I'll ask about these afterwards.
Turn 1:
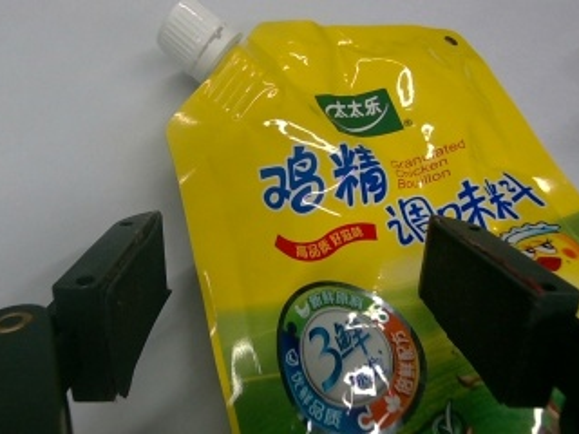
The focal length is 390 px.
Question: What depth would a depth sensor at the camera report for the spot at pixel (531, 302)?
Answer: Approx. 74 millimeters

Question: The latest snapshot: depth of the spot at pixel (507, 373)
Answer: Approx. 80 millimeters

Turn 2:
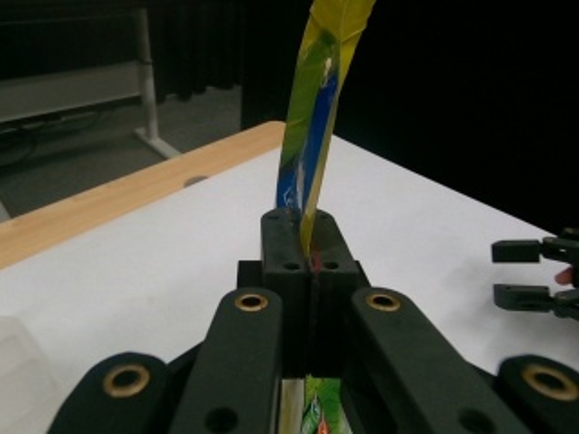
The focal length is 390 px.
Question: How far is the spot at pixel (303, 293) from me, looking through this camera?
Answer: Approx. 84 millimeters

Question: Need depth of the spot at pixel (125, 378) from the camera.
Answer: Approx. 57 millimeters

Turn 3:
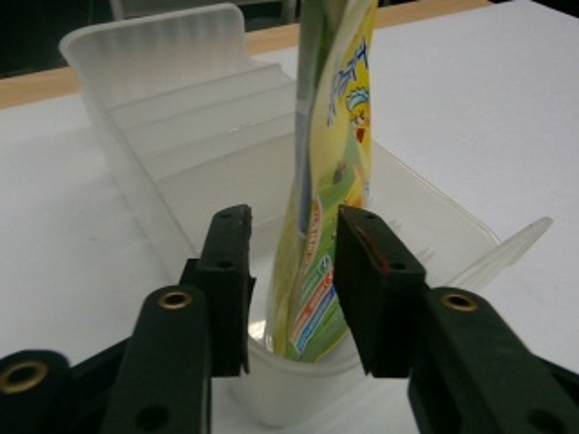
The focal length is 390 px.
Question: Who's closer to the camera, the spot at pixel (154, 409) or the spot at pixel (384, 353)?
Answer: The spot at pixel (154, 409)

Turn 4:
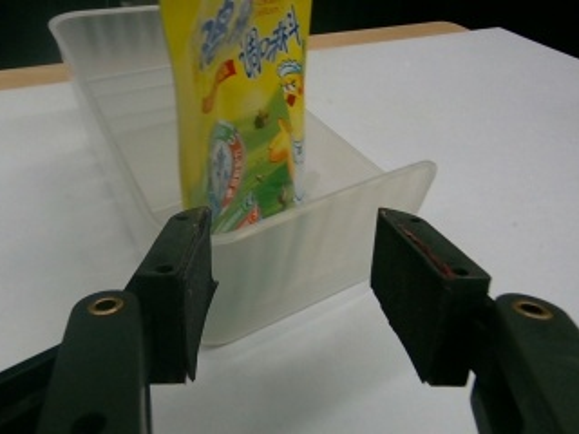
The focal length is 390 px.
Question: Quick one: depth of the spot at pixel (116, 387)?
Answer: Approx. 49 millimeters

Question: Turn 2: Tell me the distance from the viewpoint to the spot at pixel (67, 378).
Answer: Approx. 363 millimeters

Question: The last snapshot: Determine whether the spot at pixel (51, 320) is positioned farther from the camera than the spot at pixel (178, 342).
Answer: Yes

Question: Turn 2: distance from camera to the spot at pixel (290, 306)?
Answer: Approx. 83 millimeters

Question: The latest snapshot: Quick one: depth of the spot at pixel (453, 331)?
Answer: Approx. 77 millimeters

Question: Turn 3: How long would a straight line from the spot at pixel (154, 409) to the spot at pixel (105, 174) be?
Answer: Approx. 408 millimeters

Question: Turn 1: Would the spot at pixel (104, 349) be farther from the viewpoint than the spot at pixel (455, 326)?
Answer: No

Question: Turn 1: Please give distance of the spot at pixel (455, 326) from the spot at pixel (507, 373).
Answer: Approx. 16 millimeters

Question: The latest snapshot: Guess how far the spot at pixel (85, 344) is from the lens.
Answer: Approx. 57 millimeters

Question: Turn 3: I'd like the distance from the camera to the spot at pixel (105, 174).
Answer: Approx. 408 millimeters

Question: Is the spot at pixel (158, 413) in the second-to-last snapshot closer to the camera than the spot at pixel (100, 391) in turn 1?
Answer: Yes

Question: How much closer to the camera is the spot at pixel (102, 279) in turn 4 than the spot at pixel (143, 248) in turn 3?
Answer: 79 millimeters

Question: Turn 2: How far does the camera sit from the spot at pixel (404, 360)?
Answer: Approx. 61 millimeters

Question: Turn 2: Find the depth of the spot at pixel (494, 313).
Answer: Approx. 473 millimeters

